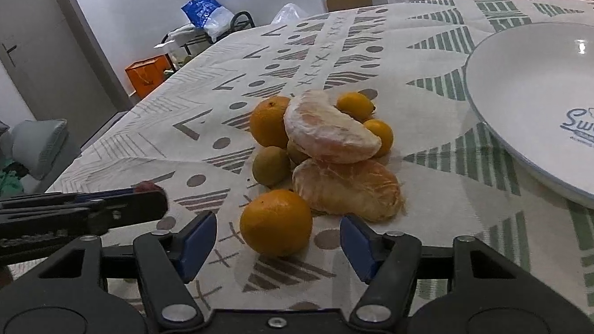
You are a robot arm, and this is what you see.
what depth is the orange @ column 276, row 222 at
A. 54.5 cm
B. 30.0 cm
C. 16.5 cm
C.
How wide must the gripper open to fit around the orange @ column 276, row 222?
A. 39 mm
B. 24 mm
A.
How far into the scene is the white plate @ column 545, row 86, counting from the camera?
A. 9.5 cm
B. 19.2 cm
B.
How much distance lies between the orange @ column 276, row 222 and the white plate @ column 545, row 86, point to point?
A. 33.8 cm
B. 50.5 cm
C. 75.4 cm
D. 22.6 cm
D.
